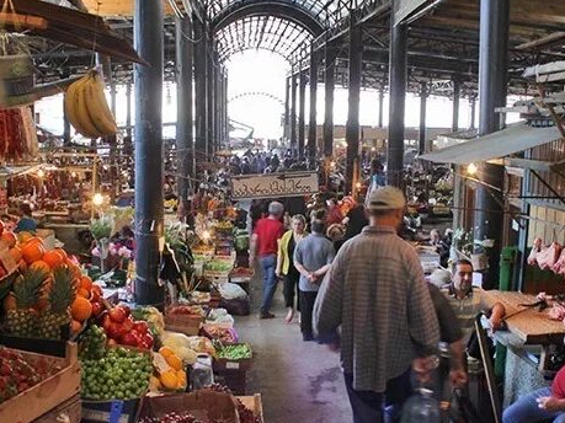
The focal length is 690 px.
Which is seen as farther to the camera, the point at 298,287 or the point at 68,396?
the point at 298,287

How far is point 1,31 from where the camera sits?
4435 mm

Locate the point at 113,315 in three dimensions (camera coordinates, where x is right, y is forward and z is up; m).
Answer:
(-1.14, 4.68, -0.70)

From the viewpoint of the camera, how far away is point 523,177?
1021cm

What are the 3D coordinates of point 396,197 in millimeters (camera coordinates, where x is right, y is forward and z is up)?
(595, 3585, 74)

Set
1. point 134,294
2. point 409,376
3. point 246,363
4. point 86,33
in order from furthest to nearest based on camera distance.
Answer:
1. point 134,294
2. point 246,363
3. point 86,33
4. point 409,376

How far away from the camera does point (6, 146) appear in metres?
4.84

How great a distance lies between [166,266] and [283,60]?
1903 inches

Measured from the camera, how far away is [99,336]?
13.8ft

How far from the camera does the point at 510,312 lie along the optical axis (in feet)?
21.1

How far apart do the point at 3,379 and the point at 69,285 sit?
1081mm

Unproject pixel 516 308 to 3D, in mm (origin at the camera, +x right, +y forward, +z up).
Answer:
(2232, 6575, -922)

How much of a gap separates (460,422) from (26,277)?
4.15 m

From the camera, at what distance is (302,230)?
32.6ft

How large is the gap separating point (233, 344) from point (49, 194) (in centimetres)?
1129

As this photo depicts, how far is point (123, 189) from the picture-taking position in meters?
19.8

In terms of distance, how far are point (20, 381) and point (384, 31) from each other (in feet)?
69.3

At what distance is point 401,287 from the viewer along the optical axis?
348 cm

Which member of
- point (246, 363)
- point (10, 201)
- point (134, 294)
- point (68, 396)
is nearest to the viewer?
point (68, 396)

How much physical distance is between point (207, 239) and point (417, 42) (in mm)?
12529

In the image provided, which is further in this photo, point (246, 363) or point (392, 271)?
point (246, 363)

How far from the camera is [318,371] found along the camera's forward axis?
26.2 feet

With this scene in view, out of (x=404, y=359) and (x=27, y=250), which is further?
(x=27, y=250)
